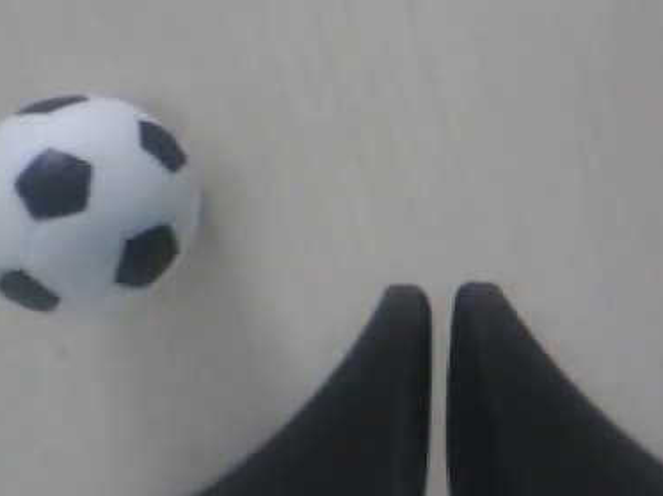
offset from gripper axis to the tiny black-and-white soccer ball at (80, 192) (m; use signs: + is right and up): (-0.054, 0.022)
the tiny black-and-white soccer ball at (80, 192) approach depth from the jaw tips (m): 0.017
